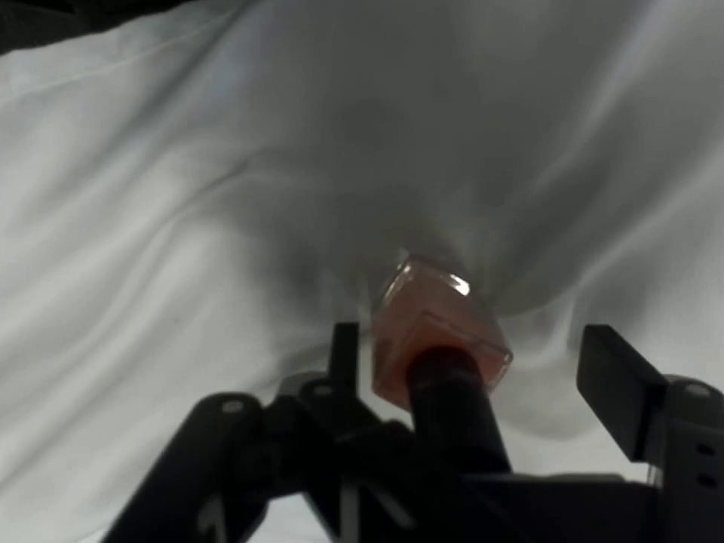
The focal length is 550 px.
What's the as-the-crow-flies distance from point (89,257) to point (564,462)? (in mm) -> ~173 mm
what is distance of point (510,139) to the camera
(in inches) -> About 6.0 in.
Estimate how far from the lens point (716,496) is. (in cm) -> Around 8.1 cm.
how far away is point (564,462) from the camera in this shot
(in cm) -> About 19.7 cm.
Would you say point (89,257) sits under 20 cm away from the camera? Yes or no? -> yes
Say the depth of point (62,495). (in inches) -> Approximately 8.0 in.
